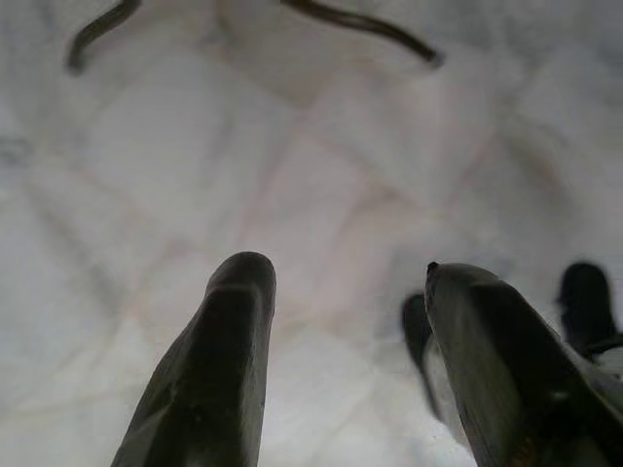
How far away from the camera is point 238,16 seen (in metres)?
0.81

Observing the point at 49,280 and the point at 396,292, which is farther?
the point at 49,280

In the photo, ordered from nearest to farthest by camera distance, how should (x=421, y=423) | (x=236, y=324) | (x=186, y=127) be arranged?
1. (x=236, y=324)
2. (x=421, y=423)
3. (x=186, y=127)

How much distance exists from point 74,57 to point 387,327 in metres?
0.79

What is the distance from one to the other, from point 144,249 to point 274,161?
0.28 m

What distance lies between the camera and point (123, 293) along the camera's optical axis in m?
0.69

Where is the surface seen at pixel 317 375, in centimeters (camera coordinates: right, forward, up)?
(0.6, 63.6, -23.1)

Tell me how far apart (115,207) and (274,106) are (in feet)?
1.19

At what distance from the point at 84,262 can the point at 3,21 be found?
560 mm

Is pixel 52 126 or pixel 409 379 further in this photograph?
pixel 52 126

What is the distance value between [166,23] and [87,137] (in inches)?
11.50

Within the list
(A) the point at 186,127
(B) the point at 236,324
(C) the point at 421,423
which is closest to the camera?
(B) the point at 236,324

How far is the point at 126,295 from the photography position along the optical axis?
0.69 m

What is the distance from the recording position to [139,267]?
694 millimetres

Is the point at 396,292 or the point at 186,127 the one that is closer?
the point at 396,292

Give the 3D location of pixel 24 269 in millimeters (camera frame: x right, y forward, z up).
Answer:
(-568, 762, -72)

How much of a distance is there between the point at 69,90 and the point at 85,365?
0.56m

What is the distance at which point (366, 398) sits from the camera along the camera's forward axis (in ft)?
2.04

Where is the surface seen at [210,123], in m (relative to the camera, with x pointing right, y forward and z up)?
(-0.204, 0.771, 0.218)

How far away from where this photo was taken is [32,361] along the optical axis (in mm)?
735

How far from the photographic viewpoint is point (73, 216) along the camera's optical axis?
764mm

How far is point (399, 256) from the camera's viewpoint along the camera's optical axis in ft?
2.08

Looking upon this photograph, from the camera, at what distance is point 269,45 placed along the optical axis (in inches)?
31.29
